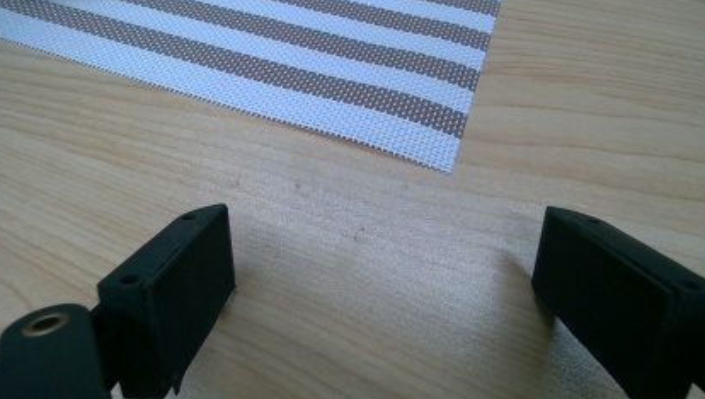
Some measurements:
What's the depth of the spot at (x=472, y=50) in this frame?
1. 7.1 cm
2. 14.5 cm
2

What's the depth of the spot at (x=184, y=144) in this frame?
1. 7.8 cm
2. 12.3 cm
2

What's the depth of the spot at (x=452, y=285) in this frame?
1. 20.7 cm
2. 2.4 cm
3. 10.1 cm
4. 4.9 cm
3

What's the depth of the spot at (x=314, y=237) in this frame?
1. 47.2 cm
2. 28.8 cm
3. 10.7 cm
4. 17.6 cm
3

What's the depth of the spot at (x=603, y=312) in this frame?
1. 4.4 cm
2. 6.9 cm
2

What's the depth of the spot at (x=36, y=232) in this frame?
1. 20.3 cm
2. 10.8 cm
2

